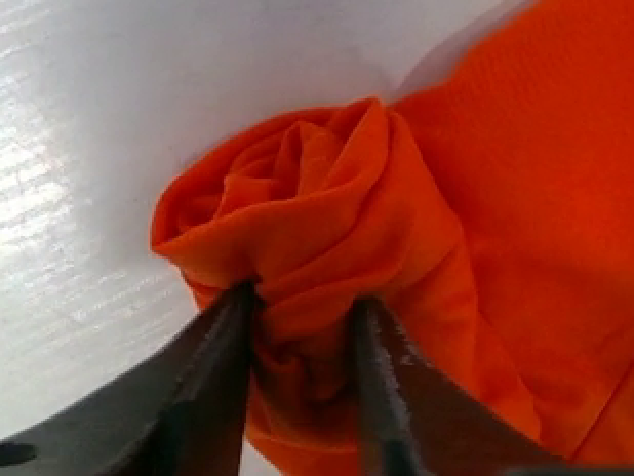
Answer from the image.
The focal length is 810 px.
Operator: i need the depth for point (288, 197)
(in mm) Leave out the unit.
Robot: 144
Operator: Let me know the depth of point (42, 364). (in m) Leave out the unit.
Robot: 0.166
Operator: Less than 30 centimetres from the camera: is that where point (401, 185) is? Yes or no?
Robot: yes
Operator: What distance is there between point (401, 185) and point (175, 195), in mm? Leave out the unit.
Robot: 41
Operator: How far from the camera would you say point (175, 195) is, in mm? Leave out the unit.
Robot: 146
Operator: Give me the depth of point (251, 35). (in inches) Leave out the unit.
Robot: 5.5
